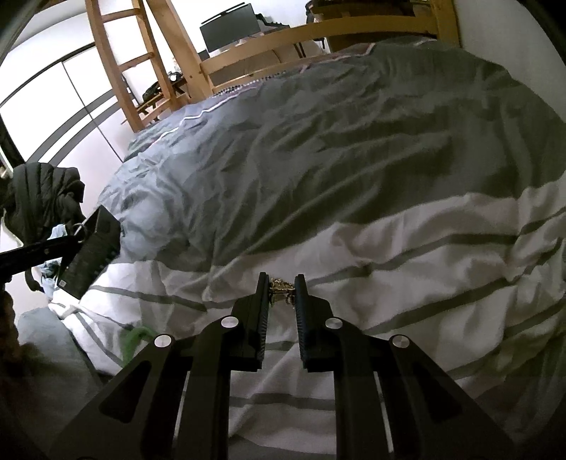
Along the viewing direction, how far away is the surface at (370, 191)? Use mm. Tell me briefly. The camera is separated from the surface at (370, 191) by 201 millimeters.
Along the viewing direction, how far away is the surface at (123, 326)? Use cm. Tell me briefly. Measured from the camera, the surface at (123, 326) is 21.0 centimeters away.
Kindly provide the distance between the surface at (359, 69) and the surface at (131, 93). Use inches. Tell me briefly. The Euclidean distance from the surface at (359, 69) to the surface at (131, 93) measures 116.3 inches.
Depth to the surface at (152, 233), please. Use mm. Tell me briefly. The camera sees the surface at (152, 233) at a depth of 292 millimeters.
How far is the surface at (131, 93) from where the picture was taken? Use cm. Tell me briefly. Measured from the camera, the surface at (131, 93) is 189.9 centimeters away.
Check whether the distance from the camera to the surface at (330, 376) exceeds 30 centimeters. no
